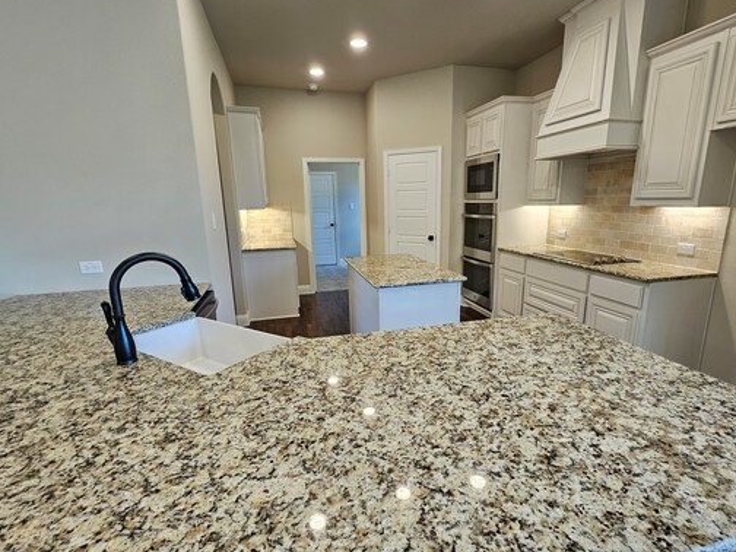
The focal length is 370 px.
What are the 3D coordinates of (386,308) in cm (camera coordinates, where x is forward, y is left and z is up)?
(230, -13, -21)

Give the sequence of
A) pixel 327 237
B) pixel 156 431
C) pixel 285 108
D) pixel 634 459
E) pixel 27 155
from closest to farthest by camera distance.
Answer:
pixel 634 459 < pixel 156 431 < pixel 27 155 < pixel 285 108 < pixel 327 237

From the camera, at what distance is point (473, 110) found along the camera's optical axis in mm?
4066

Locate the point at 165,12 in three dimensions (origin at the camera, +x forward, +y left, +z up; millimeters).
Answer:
(2194, 1121, 1478)

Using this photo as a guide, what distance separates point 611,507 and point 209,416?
771 mm

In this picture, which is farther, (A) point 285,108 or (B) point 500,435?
(A) point 285,108

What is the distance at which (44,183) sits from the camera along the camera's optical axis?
2.28m

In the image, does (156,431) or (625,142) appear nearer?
(156,431)

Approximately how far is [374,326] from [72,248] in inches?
74.4

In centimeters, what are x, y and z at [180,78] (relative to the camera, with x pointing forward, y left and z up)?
(227, 108, 116)

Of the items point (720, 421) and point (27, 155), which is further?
point (27, 155)

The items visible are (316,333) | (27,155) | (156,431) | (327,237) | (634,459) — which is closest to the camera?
(634,459)

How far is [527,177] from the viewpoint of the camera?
370 centimetres

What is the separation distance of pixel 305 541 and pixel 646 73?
10.6ft

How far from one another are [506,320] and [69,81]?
2652 millimetres

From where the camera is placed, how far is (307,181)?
530 cm

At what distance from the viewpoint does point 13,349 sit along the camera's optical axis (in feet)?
4.40

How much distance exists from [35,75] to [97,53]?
334mm

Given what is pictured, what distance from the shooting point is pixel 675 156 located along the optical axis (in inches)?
85.9

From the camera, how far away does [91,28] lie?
217 centimetres

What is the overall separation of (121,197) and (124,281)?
0.51 meters

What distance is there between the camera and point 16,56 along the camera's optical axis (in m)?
2.14

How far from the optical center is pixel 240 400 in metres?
0.87
